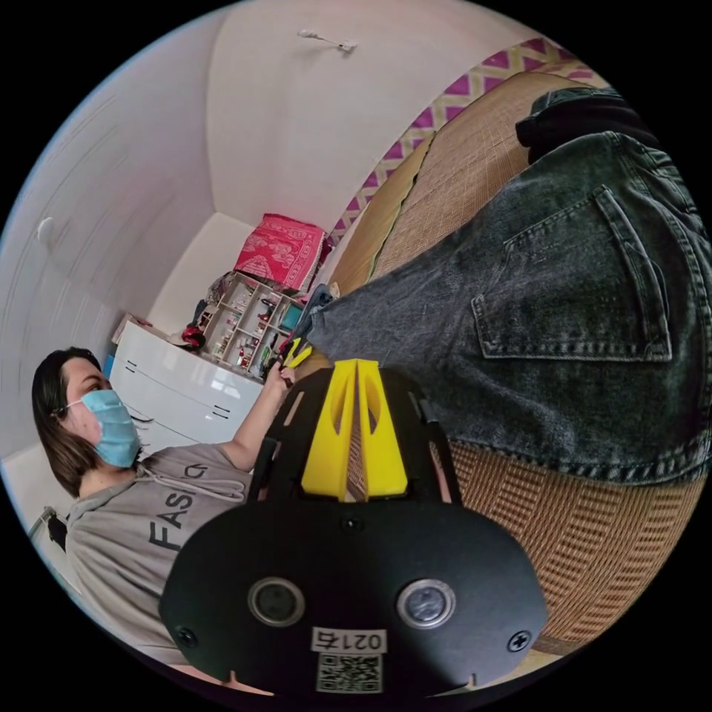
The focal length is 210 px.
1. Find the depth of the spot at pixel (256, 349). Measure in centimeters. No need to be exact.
About 255 centimeters from the camera.
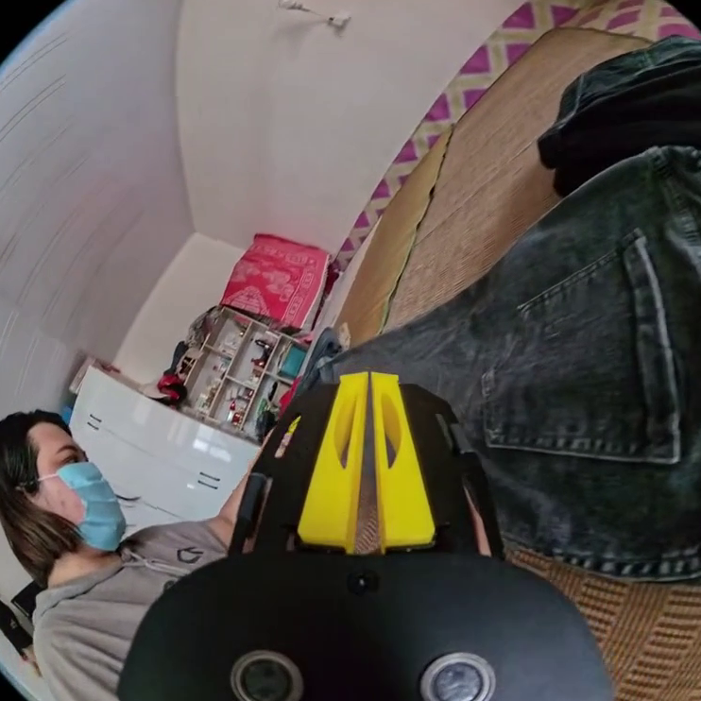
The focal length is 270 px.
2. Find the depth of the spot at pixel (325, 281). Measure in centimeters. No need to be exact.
About 277 centimeters from the camera.
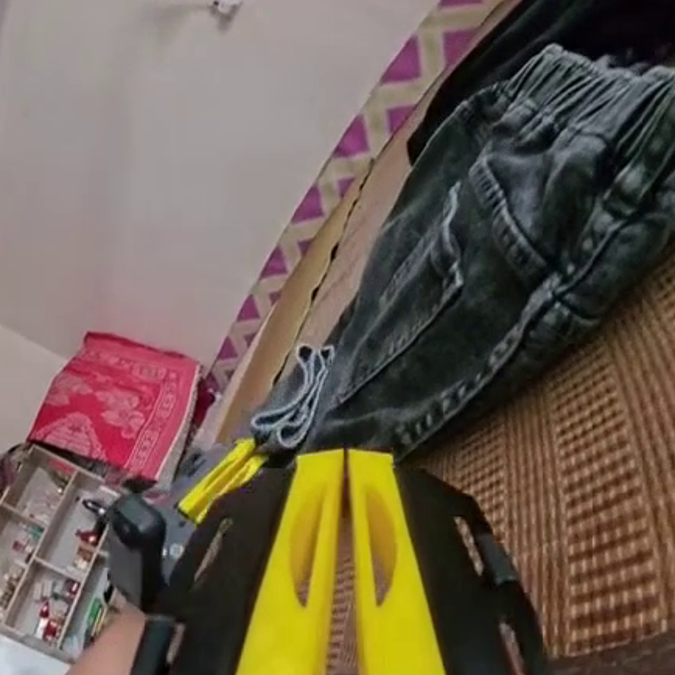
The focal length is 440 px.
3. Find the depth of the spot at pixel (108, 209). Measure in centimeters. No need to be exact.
About 234 centimeters from the camera.
